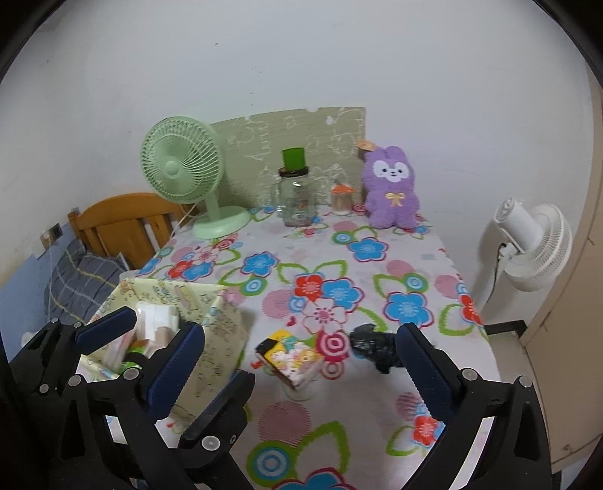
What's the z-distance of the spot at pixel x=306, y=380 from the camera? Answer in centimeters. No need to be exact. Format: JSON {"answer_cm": 24}
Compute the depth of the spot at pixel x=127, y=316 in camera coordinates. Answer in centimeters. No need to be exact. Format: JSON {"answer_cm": 13}
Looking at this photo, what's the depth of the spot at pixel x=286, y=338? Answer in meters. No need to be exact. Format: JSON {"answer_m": 0.28}
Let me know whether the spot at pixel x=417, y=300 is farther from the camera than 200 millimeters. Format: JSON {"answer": true}
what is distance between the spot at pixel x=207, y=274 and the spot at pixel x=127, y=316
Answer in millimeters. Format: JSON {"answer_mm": 322}
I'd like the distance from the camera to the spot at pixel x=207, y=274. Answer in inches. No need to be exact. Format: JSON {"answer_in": 17}
